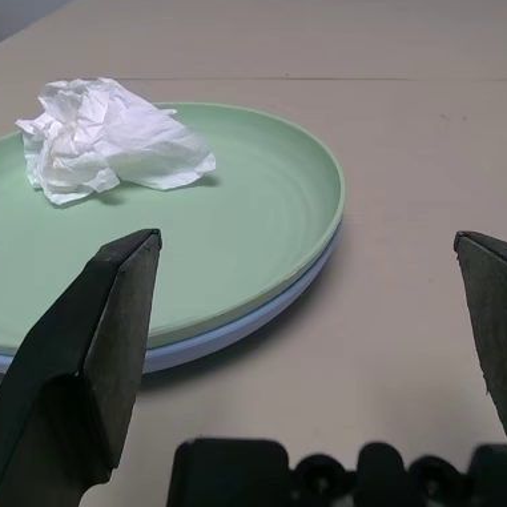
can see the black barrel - nope
pixel of the tissue - 105,139
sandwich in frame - nope
green plate in frame - yep
